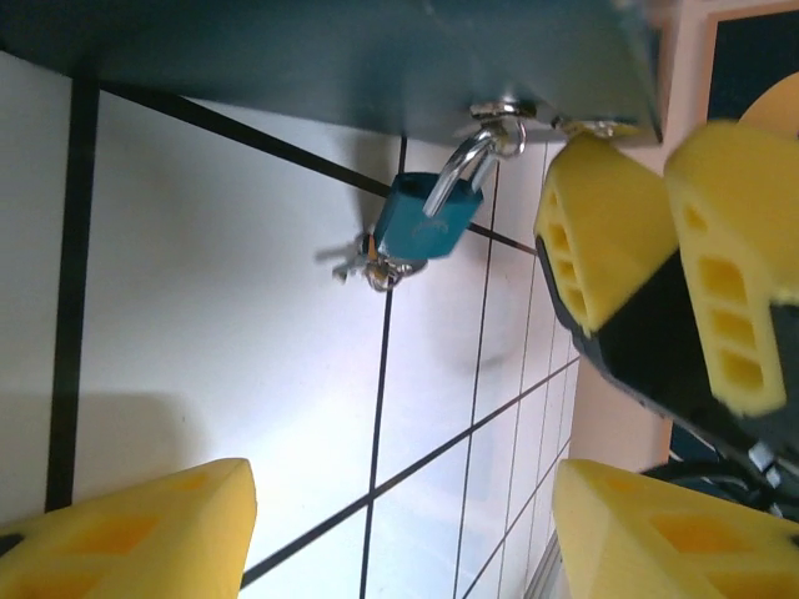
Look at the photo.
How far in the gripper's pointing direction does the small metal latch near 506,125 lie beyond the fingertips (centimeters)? 4.9 centimeters.
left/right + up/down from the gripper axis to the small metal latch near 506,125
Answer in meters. 0.023 meters right, then 0.059 meters up.
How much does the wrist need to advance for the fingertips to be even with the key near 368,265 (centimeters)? 6.6 centimeters.
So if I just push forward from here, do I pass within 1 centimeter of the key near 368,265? No.
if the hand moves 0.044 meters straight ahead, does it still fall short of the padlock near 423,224 Yes.
